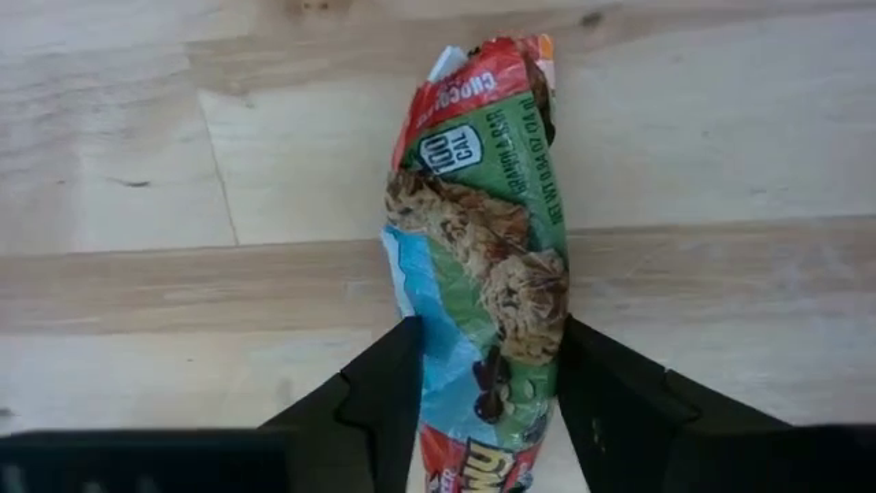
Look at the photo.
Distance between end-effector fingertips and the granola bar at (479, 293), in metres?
The gap is 0.023 m.
